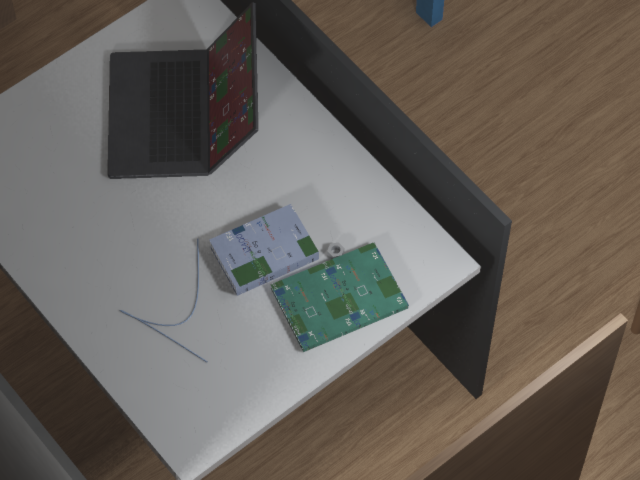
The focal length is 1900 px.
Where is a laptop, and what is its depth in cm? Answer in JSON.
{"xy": [183, 105], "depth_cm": 421.8}
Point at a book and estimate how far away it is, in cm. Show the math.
Location: (264, 249)
Edge pixels: (222, 268), (305, 230)
Span in pixels = √((305 - 222)² + (268 - 230)²) = 91 px
Real span ≈ 19.7 cm
Distance from the camera = focal length × real span / span in pixels = 1900 × 19.7 / 91 = 411.3 cm
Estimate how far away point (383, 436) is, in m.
4.621
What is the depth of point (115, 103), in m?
4.220
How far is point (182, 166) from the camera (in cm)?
414.0
